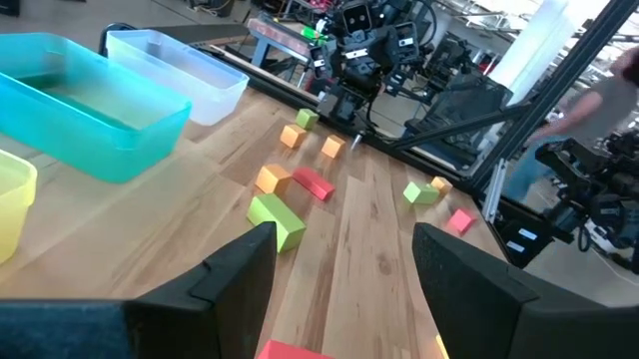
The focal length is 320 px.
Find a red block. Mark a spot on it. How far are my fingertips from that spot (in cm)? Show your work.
Where the fingertips would meet: pixel (351, 239), depth ≈ 11.0 cm
Red block: pixel (305, 176), depth ≈ 47.1 cm
Forward = object depth - fingertip depth = 47.1 - 11.0 = 36.1 cm
Right of the fingertips ≈ -3.4 cm
Down from the fingertips ≈ -2.9 cm
Distance = sqrt(forward^2 + right^2 + down^2) = sqrt(36.1^2 + (-3.4)^2 + (-2.9)^2) = 36.4 cm
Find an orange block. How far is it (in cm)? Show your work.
Pixel: (274, 178)
Opposite edges: (258, 173), (287, 185)
Apparent size = sqrt((287 - 258)^2 + (185 - 173)^2) = 31 px
True size ≈ 3.9 cm
Distance = focal length * true size / apparent size = 320 * 3.9 / 31 = 40.3 cm
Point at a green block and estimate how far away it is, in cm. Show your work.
Pixel: (270, 209)
Opposite edges: (252, 199), (298, 245)
Apparent size = sqrt((298 - 252)^2 + (245 - 199)^2) = 65 px
True size ≈ 7.0 cm
Distance = focal length * true size / apparent size = 320 * 7.0 / 65 = 34.5 cm
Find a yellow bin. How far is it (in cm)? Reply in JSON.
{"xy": [18, 174], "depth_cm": 20.6}
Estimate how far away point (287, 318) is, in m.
0.276
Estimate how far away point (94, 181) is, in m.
0.306
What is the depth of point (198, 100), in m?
0.466
